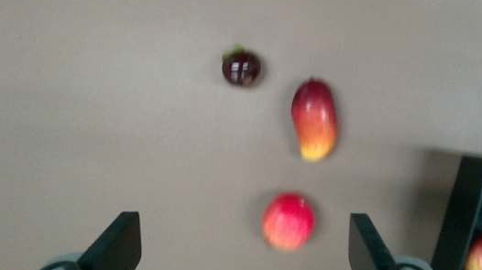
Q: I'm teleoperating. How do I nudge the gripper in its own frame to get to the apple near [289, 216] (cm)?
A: right 4.1, down 13.8 and forward 33.2
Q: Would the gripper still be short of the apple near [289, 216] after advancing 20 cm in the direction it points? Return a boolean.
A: true
